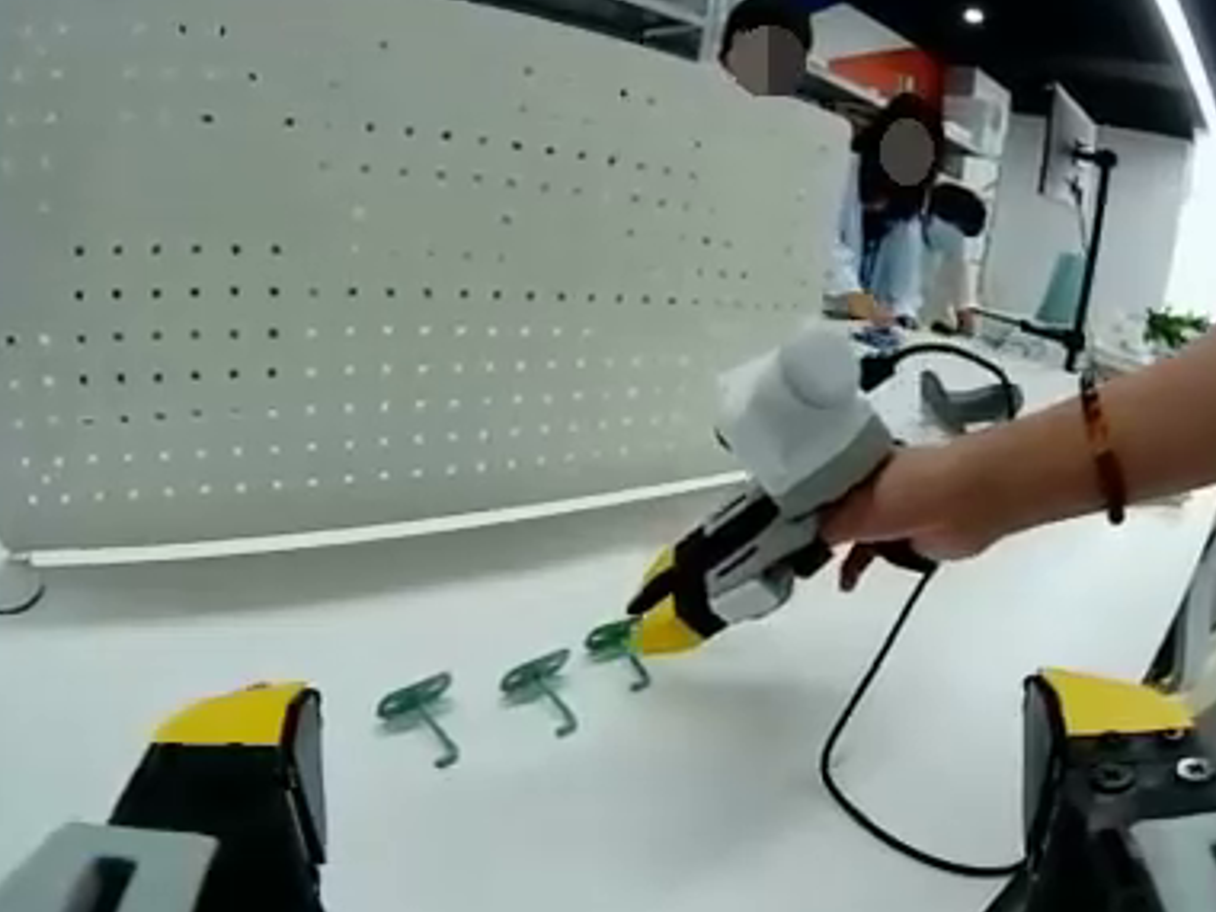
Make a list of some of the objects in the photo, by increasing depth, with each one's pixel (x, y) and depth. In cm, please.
1. green metal hook: [411, 705]; 29.3 cm
2. green metal hook: [532, 680]; 33.3 cm
3. green metal hook: [609, 641]; 37.7 cm
4. black monitor: [1070, 139]; 181.3 cm
5. green potted plant: [1169, 331]; 310.2 cm

